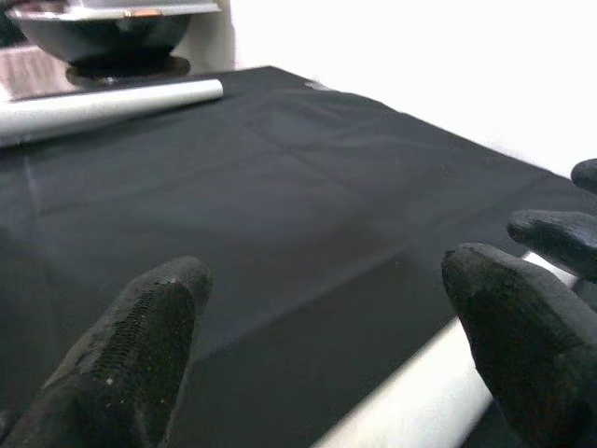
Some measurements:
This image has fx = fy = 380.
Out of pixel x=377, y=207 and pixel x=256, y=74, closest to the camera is pixel x=377, y=207.
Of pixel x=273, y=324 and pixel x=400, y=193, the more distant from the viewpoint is pixel x=400, y=193.
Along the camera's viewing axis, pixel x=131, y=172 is 44cm out.
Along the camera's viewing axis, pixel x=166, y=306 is 8cm out.
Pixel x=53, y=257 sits 31cm from the camera.
